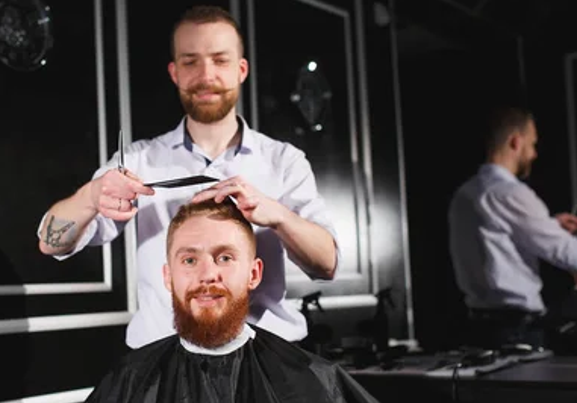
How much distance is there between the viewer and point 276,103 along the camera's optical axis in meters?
3.30

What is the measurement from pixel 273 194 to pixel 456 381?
31.5 inches

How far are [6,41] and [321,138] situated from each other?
1542 mm

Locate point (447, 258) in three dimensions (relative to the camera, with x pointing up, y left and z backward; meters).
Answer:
(-0.39, -1.08, -5.39)

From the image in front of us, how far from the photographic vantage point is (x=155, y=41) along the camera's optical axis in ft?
9.27

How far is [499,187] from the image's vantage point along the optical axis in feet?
11.7

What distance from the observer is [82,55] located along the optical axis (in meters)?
2.56

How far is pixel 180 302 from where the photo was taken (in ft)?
5.07

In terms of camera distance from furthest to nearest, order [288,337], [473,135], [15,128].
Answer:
[473,135] > [15,128] > [288,337]

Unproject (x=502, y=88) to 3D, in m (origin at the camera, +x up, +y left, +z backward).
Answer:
(0.73, -1.38, -5.20)

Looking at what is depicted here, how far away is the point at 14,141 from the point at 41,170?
0.41 ft

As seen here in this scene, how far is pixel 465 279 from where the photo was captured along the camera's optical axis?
376 cm

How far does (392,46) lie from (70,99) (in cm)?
199

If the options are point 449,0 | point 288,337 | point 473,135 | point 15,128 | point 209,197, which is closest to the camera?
point 209,197

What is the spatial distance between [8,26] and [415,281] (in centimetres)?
374

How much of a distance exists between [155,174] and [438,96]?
4.01m

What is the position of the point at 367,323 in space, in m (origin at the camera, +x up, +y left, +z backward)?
(-0.55, -0.36, -3.56)

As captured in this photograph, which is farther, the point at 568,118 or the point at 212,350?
the point at 568,118

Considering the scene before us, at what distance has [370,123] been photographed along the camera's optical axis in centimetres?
379

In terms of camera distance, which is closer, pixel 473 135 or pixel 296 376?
pixel 296 376

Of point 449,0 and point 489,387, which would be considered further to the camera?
point 449,0

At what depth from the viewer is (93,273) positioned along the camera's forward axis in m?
2.53

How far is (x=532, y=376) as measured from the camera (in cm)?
217
